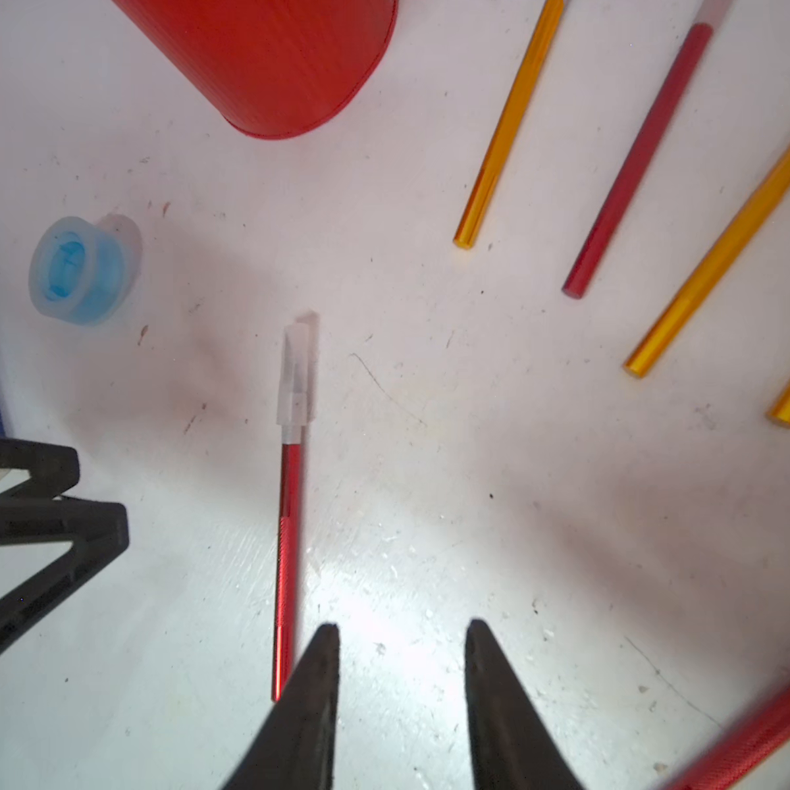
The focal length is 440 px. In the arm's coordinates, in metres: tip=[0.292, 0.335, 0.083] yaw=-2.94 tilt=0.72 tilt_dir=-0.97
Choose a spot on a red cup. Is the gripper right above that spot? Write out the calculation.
Red cup: at (278, 61)
Going straight down, the gripper lands at: (469, 580)
Offset right in the picture ≈ -0.065 m
Offset up in the picture ≈ 0.186 m
Picture right, in the arm's axes = (cos(yaw), sin(yaw)) = (cos(-2.94), sin(-2.94)) = (-0.980, -0.200)
Picture up, in the arm's axes = (-sin(yaw), cos(yaw)) = (0.200, -0.980)
Move = offset right × picture right + offset up × picture up = -0.065 × (-0.980, -0.200) + 0.186 × (0.200, -0.980) = (0.101, -0.169) m
Goal = tip + move = (0.292, 0.335) + (0.101, -0.169) = (0.393, 0.166) m
Distance to move = √(0.101² + (-0.169)²) = 0.197 m
Lined up (within 0.02 m)? 0.197 ≥ 0.02, so no
